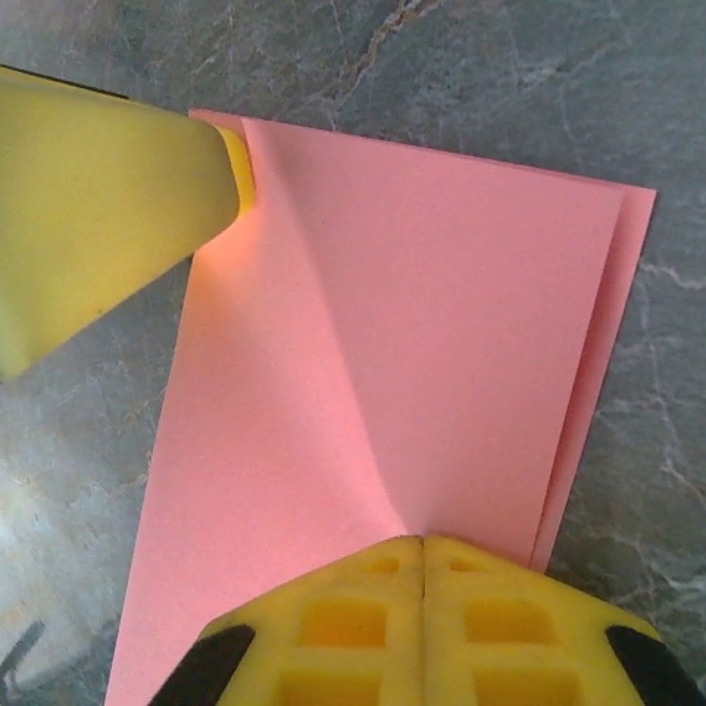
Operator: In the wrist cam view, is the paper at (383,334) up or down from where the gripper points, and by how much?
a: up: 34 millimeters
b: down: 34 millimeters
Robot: a
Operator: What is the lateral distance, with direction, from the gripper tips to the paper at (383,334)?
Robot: left: 8 millimeters
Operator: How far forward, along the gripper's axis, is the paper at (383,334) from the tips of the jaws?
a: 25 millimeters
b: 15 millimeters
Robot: b
